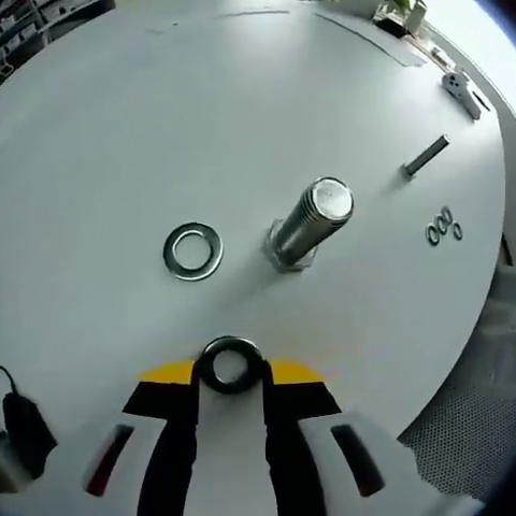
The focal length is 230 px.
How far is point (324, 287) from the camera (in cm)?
13.2
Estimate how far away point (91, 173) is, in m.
0.151
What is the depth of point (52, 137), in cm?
16.4
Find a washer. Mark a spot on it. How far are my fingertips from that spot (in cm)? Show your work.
Where the fingertips would meet: pixel (222, 348), depth: about 12.4 cm
Washer: pixel (194, 228), depth: about 13.9 cm
Forward = object depth - fingertip depth = 13.9 - 12.4 = 1.5 cm
Right of the fingertips: about -1.8 cm
Down from the fingertips: about -7.1 cm
Total distance = sqrt(forward^2 + right^2 + down^2) = sqrt(1.5^2 + (-1.8)^2 + (-7.1)^2) = 7.5 cm
